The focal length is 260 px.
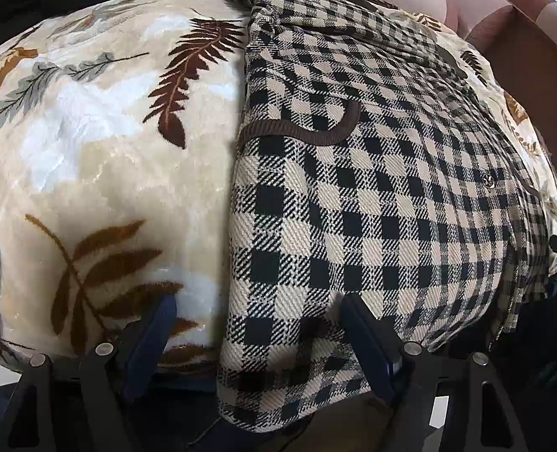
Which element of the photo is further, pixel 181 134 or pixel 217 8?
pixel 217 8

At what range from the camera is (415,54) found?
0.281 meters

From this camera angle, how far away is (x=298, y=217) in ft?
0.382

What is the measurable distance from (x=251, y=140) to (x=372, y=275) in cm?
9.6

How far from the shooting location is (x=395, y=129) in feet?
0.557

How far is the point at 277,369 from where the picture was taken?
107mm

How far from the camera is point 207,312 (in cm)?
11.9

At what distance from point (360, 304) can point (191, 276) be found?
0.258ft

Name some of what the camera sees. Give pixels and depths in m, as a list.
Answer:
- checked coat (366, 215): 0.141 m
- leaf-print blanket (86, 148): 0.113 m

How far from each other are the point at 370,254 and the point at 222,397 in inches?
4.30

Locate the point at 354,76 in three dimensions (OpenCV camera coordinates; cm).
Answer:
(7.0, -13.2, 19.3)

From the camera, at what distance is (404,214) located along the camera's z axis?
0.146m

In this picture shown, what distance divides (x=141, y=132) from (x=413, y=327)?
0.210 meters

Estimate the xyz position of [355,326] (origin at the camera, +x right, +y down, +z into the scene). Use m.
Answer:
(0.032, 0.040, 0.095)

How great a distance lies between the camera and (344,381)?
0.443 ft

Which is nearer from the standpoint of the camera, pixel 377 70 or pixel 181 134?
pixel 181 134

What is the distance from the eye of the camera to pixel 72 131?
0.115 metres

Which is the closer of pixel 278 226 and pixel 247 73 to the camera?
pixel 278 226
